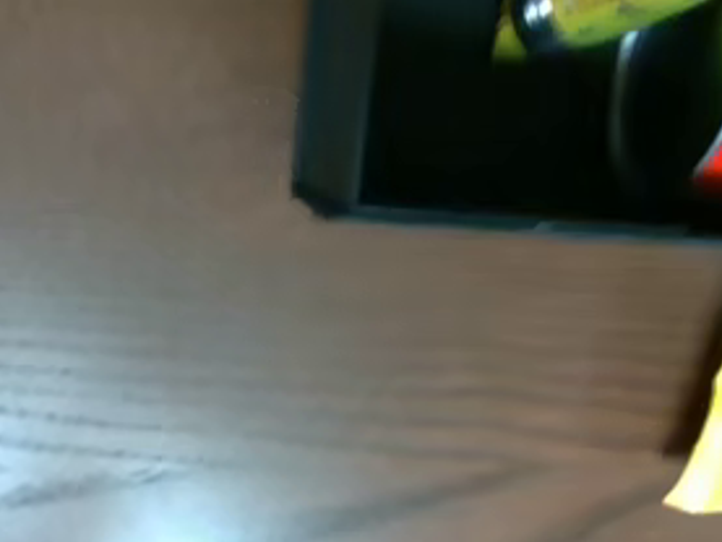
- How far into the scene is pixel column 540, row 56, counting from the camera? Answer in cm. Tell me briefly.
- Roughly 26 centimetres from the viewpoint.
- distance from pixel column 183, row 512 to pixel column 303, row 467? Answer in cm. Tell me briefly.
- The distance is about 4 centimetres.
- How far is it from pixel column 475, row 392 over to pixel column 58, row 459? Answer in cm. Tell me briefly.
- Estimated: 14 centimetres.
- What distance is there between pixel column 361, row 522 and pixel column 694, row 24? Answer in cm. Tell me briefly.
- I'd say 17 centimetres.
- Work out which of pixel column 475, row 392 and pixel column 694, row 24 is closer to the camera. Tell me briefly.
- Pixel column 694, row 24 is nearer.
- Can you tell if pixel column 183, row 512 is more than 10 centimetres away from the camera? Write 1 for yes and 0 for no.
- 1
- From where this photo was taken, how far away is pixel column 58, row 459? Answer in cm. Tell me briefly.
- 26 centimetres.
